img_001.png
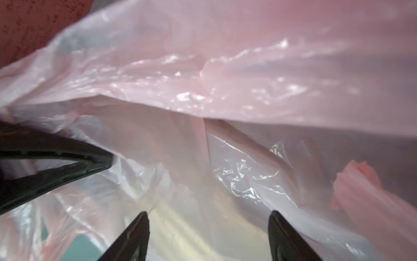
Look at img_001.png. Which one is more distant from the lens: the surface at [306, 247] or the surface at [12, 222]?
the surface at [12, 222]
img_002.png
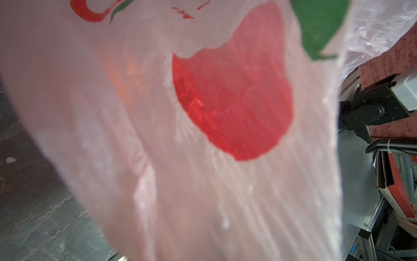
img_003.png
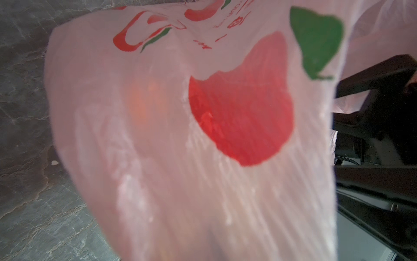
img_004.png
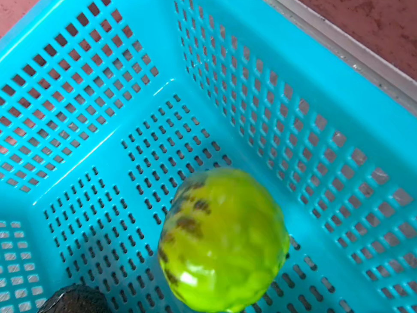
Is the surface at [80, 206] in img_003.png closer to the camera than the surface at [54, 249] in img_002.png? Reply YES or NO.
NO
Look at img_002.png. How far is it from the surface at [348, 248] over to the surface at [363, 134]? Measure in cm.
41.4 centimetres
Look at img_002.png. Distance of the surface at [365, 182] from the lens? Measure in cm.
54.7 centimetres
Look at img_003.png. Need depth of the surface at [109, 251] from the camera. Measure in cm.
20.1 centimetres
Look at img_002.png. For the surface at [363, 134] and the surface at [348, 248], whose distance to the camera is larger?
the surface at [348, 248]
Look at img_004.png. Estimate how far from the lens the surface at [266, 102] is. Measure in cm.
17.0 centimetres
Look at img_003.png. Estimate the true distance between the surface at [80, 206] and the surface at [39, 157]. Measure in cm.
7.4 centimetres
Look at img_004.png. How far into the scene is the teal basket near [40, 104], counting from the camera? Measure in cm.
22.3 centimetres
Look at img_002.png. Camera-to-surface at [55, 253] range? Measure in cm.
16.3 centimetres
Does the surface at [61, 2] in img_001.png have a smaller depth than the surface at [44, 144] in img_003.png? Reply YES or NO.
NO
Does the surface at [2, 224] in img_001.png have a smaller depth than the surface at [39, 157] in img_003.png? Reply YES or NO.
YES
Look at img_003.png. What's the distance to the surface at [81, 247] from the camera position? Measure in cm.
18.9 centimetres
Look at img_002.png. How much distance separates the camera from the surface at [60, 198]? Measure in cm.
16.4 centimetres
